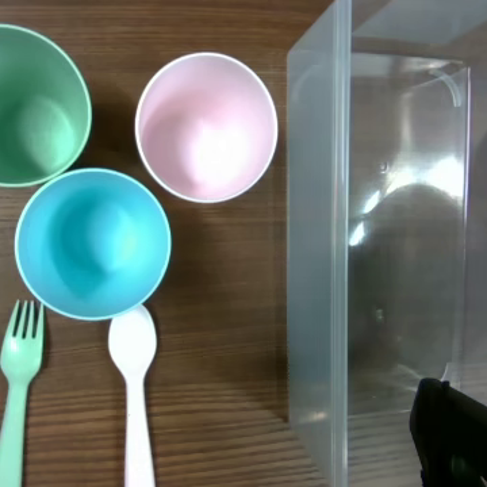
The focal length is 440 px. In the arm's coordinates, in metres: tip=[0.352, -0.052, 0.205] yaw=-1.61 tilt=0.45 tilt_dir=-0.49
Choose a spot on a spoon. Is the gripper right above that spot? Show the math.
Spoon: pixel (131, 326)
Going straight down, the gripper lands at: (148, 295)
Offset right in the picture ≈ -0.004 m
Offset up in the picture ≈ -0.036 m
Picture right, in the arm's axes = (cos(yaw), sin(yaw)) = (cos(-1.61), sin(-1.61)) = (-0.039, -0.999)
Picture up, in the arm's axes = (-sin(yaw), cos(yaw)) = (0.999, -0.039)
Move = offset right * picture right + offset up * picture up = -0.004 * (-0.039, -0.999) + (-0.036) * (0.999, -0.039) = (-0.036, 0.005) m
New position = tip + move = (0.352, -0.052) + (-0.036, 0.005) = (0.316, -0.047) m
Length of the move = sqrt((-0.036)^2 + 0.005^2) = 0.036 m
Lined up (within 0.02 m)? 0.036 >= 0.02, so no
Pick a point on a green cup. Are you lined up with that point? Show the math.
Green cup: pixel (3, 94)
Going straight down, the gripper lands at: (148, 295)
Offset right in the picture ≈ -0.082 m
Offset up in the picture ≈ 0.113 m
Picture right, in the arm's axes = (cos(yaw), sin(yaw)) = (cos(-1.61), sin(-1.61)) = (-0.039, -0.999)
Picture up, in the arm's axes = (-sin(yaw), cos(yaw)) = (0.999, -0.039)
Move = offset right * picture right + offset up * picture up = -0.082 * (-0.039, -0.999) + 0.113 * (0.999, -0.039) = (0.116, 0.078) m
New position = tip + move = (0.352, -0.052) + (0.116, 0.078) = (0.468, 0.026) m
Length of the move = sqrt(0.116^2 + 0.078^2) = 0.140 m
Lined up (within 0.02 m)? 0.140 >= 0.02, so no
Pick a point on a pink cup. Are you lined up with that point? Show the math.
Pink cup: pixel (207, 119)
Going straight down, the gripper lands at: (148, 295)
Offset right in the picture ≈ 0.047 m
Offset up in the picture ≈ 0.108 m
Picture right, in the arm's axes = (cos(yaw), sin(yaw)) = (cos(-1.61), sin(-1.61)) = (-0.039, -0.999)
Picture up, in the arm's axes = (-sin(yaw), cos(yaw)) = (0.999, -0.039)
Move = offset right * picture right + offset up * picture up = 0.047 * (-0.039, -0.999) + 0.108 * (0.999, -0.039) = (0.106, -0.051) m
New position = tip + move = (0.352, -0.052) + (0.106, -0.051) = (0.458, -0.103) m
Length of the move = sqrt(0.106^2 + (-0.051)^2) = 0.118 m
Lined up (within 0.02 m)? 0.118 >= 0.02, so no
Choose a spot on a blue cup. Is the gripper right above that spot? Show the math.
Blue cup: pixel (92, 229)
Going straight down, the gripper lands at: (148, 295)
Offset right in the picture ≈ -0.030 m
Offset up in the picture ≈ 0.032 m
Picture right, in the arm's axes = (cos(yaw), sin(yaw)) = (cos(-1.61), sin(-1.61)) = (-0.039, -0.999)
Picture up, in the arm's axes = (-sin(yaw), cos(yaw)) = (0.999, -0.039)
Move = offset right * picture right + offset up * picture up = -0.030 * (-0.039, -0.999) + 0.032 * (0.999, -0.039) = (0.033, 0.029) m
New position = tip + move = (0.352, -0.052) + (0.033, 0.029) = (0.385, -0.023) m
Length of the move = sqrt(0.033^2 + 0.029^2) = 0.044 m
Lined up (within 0.02 m)? 0.044 >= 0.02, so no
